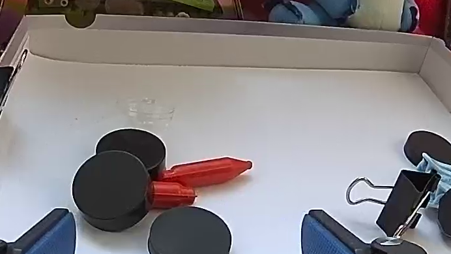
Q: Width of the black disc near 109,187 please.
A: Approximately 3 centimeters.
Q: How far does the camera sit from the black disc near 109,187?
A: Approximately 19 centimeters.
